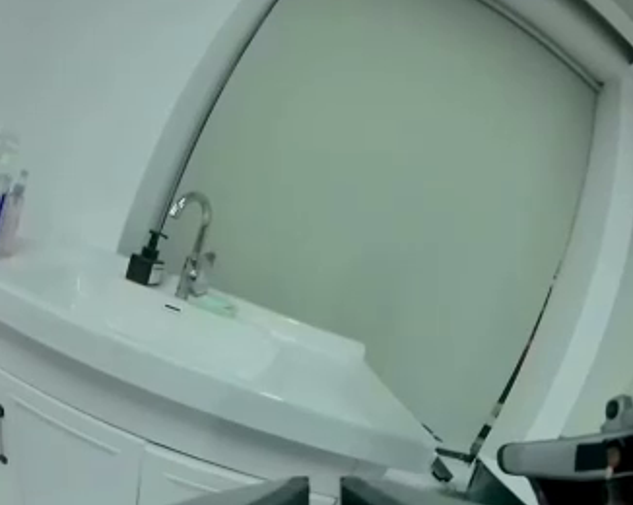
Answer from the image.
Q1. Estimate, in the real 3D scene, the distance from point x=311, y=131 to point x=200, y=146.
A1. 37.8 centimeters

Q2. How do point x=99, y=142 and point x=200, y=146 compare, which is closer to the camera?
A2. point x=99, y=142

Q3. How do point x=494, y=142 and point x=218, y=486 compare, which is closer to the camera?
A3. point x=218, y=486

